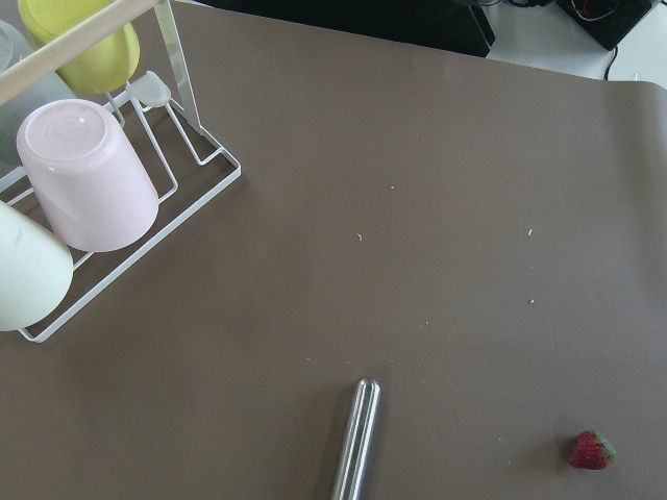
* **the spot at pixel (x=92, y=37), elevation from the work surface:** 17.1 cm
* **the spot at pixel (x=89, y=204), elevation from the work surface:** 13.5 cm
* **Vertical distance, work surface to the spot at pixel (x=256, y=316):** 0.0 cm
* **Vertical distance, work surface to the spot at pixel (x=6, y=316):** 10.7 cm
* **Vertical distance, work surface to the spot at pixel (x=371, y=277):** 0.0 cm
